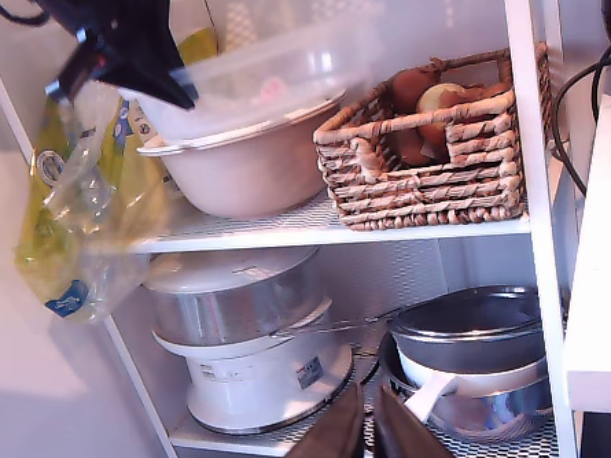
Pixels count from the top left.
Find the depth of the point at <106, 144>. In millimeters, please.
The camera is 793 millimeters from the point at <106, 144>.
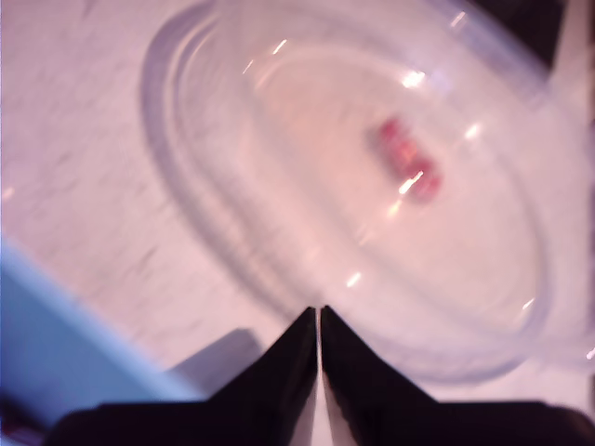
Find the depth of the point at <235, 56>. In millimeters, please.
The camera is 233 millimeters from the point at <235, 56>.
